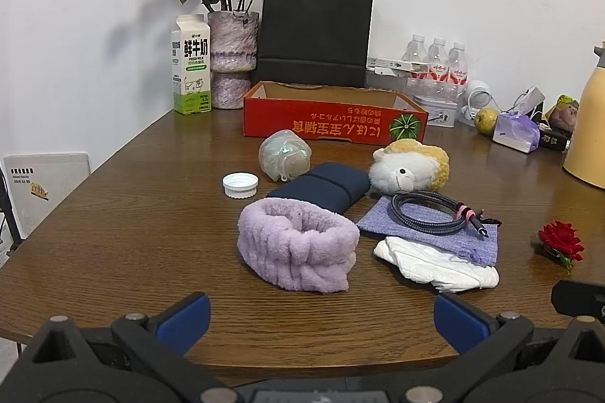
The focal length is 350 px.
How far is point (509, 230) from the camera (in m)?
0.39
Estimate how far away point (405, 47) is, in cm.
87.9
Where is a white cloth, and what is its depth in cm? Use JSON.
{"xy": [422, 263], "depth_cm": 29.1}
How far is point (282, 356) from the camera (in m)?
0.21
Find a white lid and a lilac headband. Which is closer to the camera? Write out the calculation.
White lid: pixel (239, 185), depth ≈ 39.5 cm
Lilac headband: pixel (296, 246), depth ≈ 24.2 cm
Compare the depths: 24.2 < 39.5
Closer: lilac headband
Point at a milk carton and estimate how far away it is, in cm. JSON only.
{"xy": [189, 36], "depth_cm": 67.7}
